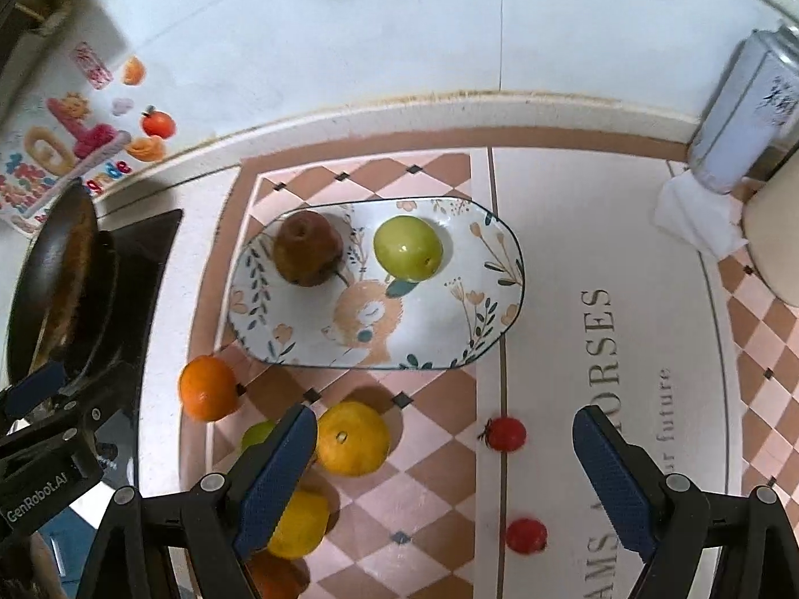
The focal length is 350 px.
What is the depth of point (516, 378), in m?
0.286
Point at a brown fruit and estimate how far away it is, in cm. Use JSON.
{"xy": [307, 242], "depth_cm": 27.4}
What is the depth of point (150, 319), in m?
0.338
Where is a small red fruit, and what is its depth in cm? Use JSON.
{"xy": [504, 433], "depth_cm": 25.1}
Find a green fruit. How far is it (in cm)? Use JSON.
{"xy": [406, 242], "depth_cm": 27.4}
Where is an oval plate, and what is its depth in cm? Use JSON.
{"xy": [358, 319], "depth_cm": 30.6}
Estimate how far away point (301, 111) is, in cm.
35.0
